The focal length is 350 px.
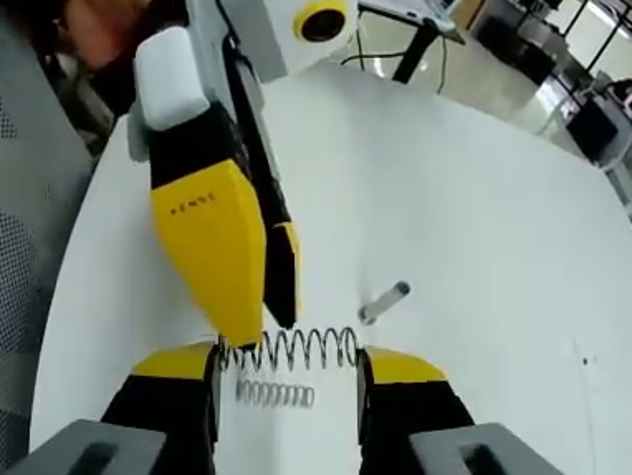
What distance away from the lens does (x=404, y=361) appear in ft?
0.316

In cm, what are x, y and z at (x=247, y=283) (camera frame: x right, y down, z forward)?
(-2.0, 1.4, 10.1)

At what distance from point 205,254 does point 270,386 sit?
0.170 meters

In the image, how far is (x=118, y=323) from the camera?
21.5 centimetres

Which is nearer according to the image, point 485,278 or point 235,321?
point 235,321

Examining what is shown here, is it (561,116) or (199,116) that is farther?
(561,116)

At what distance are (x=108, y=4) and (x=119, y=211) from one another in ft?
0.602

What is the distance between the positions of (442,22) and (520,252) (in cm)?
31.8

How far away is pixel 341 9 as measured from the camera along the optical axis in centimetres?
13.9

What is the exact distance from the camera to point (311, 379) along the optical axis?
245mm

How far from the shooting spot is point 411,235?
14.06 inches

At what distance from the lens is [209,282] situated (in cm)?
9.8

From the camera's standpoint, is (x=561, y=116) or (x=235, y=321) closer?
(x=235, y=321)

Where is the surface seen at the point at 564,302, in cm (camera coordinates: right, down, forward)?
(35.1, 10.1, 39.8)

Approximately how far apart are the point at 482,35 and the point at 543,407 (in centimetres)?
475.6

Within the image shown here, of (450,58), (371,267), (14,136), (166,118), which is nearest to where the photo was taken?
(166,118)

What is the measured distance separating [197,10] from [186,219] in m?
0.080

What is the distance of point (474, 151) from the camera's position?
0.507 meters

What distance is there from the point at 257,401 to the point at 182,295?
95 mm

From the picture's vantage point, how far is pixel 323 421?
0.756ft

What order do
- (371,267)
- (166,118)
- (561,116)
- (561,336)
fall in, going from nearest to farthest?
1. (166,118)
2. (371,267)
3. (561,336)
4. (561,116)

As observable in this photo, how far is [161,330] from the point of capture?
0.226 metres

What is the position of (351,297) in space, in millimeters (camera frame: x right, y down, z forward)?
(31, 51, 295)
